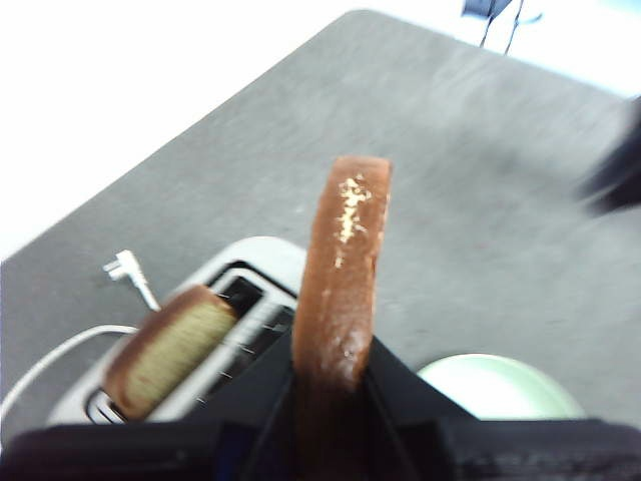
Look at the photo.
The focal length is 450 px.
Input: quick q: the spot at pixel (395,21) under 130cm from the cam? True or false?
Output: True.
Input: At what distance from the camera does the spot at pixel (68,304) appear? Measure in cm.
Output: 60.0cm.
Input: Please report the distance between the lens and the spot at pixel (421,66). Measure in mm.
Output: 875mm.
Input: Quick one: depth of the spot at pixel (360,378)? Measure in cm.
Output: 9.5cm.
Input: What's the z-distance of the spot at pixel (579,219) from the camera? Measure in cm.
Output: 64.4cm.
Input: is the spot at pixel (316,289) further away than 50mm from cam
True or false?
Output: True.
